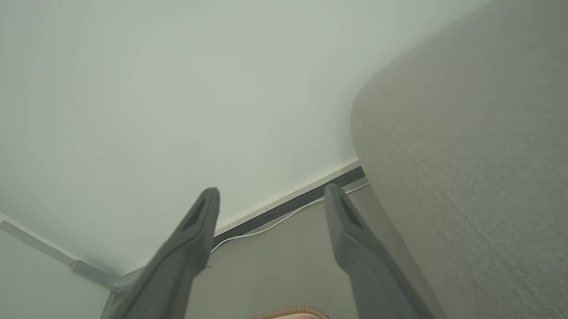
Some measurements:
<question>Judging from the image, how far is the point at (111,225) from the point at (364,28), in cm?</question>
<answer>86.3 cm</answer>
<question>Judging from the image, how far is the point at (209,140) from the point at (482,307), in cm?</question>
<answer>58.1 cm</answer>
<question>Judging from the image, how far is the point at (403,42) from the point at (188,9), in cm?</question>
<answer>44.1 cm</answer>
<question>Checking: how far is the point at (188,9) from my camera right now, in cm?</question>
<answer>48.1 cm</answer>
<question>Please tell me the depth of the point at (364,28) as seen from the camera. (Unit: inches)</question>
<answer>21.5 in</answer>
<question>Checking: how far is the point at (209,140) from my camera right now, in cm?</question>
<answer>64.2 cm</answer>
